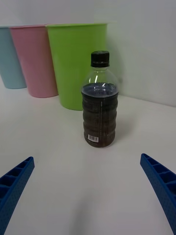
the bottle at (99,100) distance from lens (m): 0.243
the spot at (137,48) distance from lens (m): 0.416
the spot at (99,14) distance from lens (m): 0.425
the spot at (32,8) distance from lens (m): 0.538
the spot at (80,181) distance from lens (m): 0.243
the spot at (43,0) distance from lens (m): 0.500
